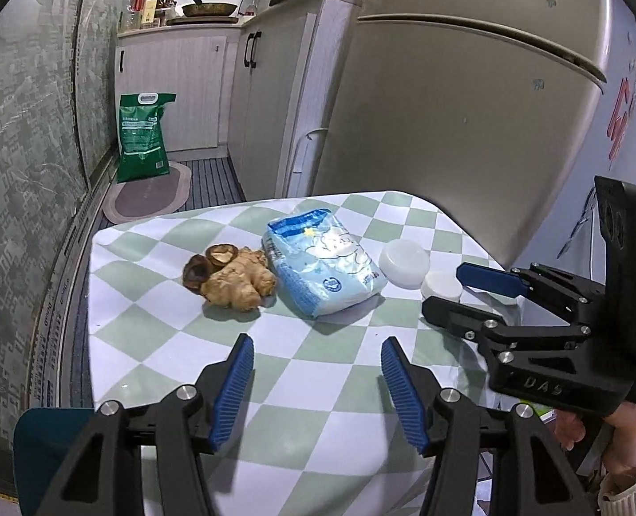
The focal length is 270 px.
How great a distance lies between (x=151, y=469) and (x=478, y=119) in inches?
13.50

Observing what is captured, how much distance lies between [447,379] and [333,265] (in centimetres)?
9.6

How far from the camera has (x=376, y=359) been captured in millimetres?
132

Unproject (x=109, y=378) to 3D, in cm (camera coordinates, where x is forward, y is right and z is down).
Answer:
(8.6, -9.4, 5.3)

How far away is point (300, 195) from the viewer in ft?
2.00

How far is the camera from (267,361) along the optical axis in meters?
0.12

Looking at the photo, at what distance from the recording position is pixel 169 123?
105.7 cm

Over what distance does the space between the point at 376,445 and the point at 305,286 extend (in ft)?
0.30

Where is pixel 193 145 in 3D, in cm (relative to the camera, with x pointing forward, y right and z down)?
(120.5, -63.0, -58.2)

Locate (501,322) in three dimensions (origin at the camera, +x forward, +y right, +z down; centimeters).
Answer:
(11.7, 9.7, 3.3)

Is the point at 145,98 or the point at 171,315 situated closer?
the point at 171,315

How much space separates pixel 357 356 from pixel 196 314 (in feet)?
0.29

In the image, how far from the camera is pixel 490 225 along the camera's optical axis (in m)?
0.22

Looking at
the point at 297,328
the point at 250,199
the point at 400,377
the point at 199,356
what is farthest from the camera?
the point at 250,199

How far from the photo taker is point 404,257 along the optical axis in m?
0.20

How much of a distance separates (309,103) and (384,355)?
0.50 m

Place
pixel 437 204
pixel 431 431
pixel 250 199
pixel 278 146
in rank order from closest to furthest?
1. pixel 431 431
2. pixel 437 204
3. pixel 278 146
4. pixel 250 199

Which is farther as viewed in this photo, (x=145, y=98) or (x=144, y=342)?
(x=145, y=98)

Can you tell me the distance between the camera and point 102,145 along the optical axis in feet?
2.88

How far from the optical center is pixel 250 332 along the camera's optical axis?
0.444 ft

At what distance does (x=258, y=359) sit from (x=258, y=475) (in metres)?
0.06

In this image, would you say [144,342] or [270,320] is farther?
[270,320]

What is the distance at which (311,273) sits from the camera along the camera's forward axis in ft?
0.52
